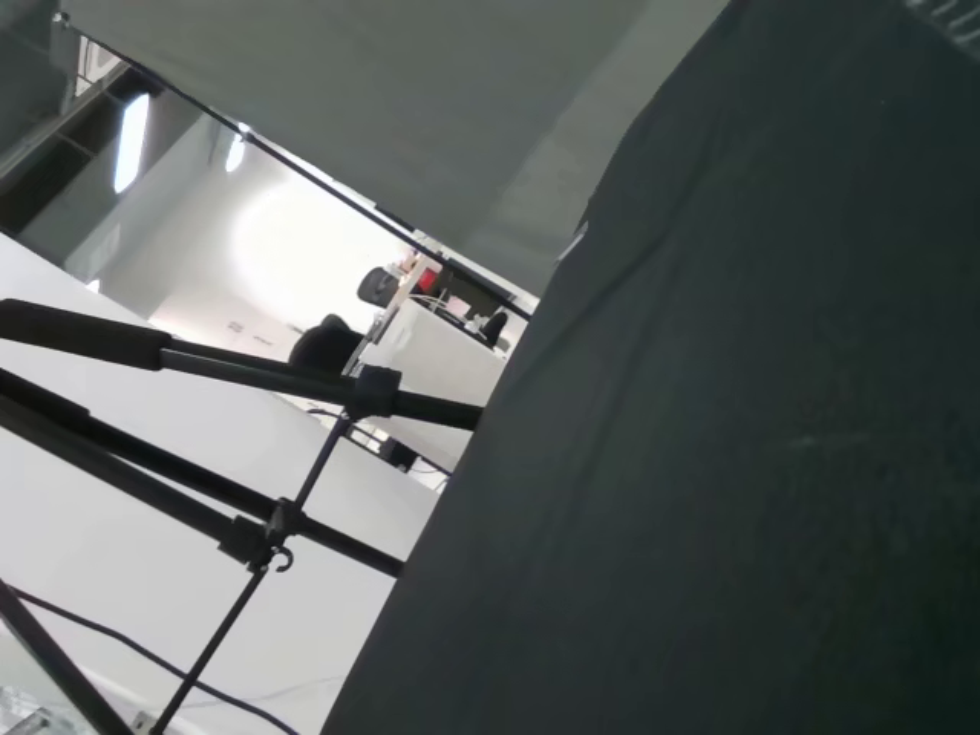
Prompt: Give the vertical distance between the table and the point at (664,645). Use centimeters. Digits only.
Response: 0.0

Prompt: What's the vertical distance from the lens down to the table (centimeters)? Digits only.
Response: 10.5

